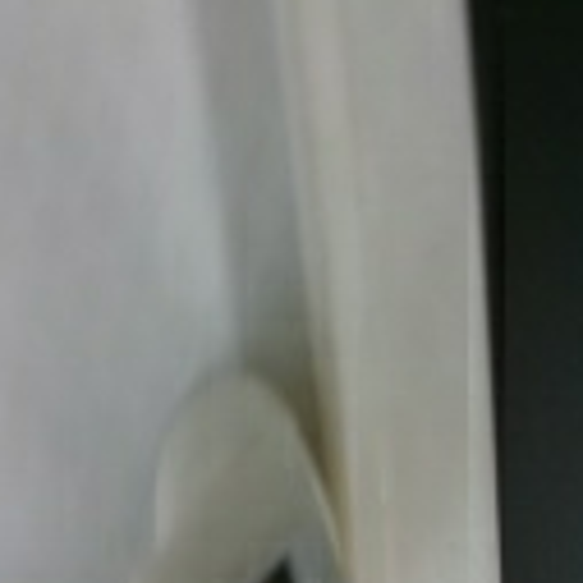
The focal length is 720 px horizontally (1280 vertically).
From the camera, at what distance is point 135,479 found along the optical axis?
0.145 meters

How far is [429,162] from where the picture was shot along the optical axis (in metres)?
0.123

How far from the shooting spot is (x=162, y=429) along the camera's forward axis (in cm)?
14.5

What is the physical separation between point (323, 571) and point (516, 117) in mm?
84

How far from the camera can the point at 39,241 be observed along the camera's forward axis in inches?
5.36

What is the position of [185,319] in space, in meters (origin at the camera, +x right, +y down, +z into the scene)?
(-0.021, 0.003, 0.143)

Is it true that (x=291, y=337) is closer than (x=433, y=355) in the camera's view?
No

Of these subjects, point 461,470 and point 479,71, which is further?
point 479,71

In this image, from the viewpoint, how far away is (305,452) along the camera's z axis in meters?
0.140

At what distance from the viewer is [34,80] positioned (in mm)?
133

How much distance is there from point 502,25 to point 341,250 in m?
0.053

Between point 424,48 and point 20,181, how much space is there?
74 mm

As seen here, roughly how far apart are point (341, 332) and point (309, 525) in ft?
0.086

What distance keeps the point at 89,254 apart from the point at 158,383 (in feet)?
0.064

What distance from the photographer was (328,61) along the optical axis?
0.384ft

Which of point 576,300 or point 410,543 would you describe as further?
point 576,300

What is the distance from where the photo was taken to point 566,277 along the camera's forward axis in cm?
16.1

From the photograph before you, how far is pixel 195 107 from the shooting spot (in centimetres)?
13.9

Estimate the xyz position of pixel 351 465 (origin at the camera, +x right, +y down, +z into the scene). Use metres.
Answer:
(0.010, 0.017, 0.126)

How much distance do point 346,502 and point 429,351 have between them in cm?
2.1

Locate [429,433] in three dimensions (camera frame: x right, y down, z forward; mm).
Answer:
(24, 14, 128)
